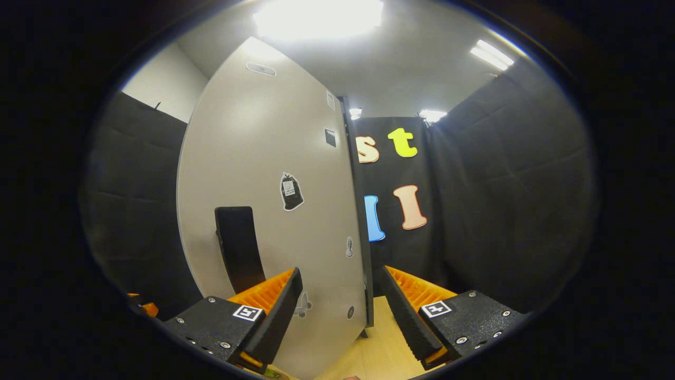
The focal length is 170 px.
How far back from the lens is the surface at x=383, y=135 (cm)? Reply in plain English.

Looking through the camera, the surface at x=383, y=135 is about 115.9cm away.

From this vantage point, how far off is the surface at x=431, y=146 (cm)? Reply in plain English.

Along the camera's viewing axis, the surface at x=431, y=146 is 110.0cm out.

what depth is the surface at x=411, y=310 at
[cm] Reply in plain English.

The range from the camera to the surface at x=411, y=310 is 6.7cm.

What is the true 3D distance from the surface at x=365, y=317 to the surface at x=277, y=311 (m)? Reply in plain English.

Measured in 3D, the distance from the surface at x=365, y=317 to the surface at x=277, y=311 is 0.457m.

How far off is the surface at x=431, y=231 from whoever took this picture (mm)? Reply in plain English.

The estimated depth of the surface at x=431, y=231 from the camera is 932mm.

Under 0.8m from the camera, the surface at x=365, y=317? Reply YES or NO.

YES

